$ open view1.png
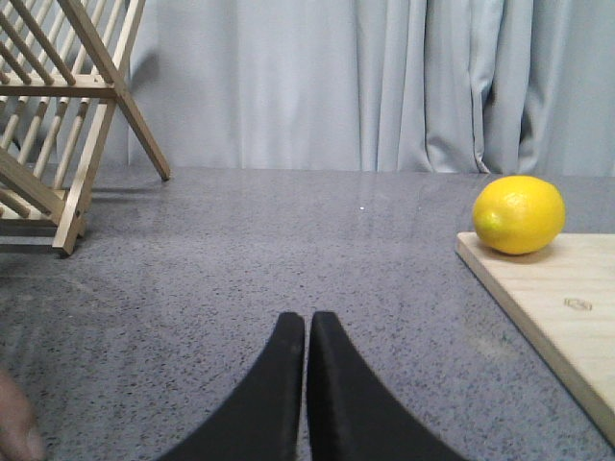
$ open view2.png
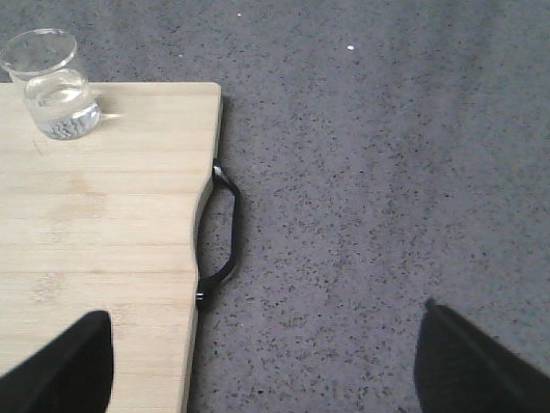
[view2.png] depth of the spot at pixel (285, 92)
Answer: 16.7 inches
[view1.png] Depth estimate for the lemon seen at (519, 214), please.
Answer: 14.8 inches
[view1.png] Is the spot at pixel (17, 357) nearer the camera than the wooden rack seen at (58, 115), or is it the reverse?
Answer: The spot at pixel (17, 357)
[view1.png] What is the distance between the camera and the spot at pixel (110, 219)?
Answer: 20.5 inches
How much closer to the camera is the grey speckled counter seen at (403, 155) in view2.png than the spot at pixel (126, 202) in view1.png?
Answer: 8.1 inches
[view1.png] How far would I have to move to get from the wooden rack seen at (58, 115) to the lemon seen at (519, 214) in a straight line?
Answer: 18.1 inches
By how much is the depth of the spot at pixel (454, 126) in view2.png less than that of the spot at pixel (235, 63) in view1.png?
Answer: 13.0 inches
